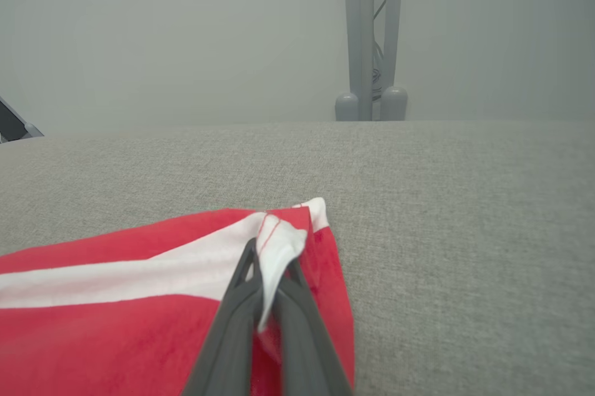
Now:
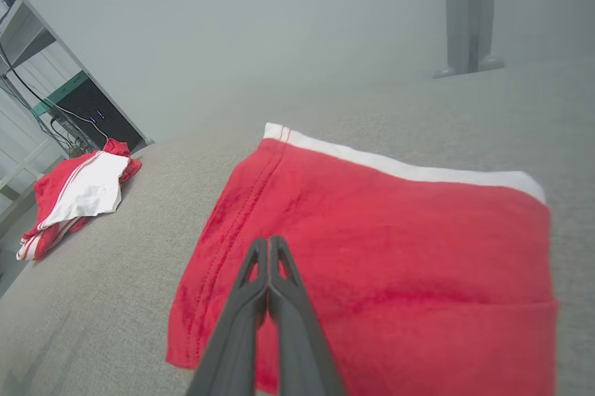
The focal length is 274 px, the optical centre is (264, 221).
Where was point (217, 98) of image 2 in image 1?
[103, 89]
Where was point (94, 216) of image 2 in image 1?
out of view
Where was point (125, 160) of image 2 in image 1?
out of view
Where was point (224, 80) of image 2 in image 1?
[107, 69]
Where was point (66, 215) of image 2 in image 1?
out of view
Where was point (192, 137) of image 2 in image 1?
[23, 150]
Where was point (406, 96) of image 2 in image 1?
[245, 154]
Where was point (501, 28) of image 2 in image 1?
[405, 58]
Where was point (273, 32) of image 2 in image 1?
[157, 21]
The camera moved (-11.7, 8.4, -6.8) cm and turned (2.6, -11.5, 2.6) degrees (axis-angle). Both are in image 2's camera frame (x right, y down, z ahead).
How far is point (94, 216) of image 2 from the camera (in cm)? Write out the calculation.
Same point in image 1: out of view, so can't triangulate
Depth by eye ≈ 41.7 cm
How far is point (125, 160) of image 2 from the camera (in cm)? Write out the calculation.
Same point in image 1: out of view, so can't triangulate
Depth by eye ≈ 45.5 cm
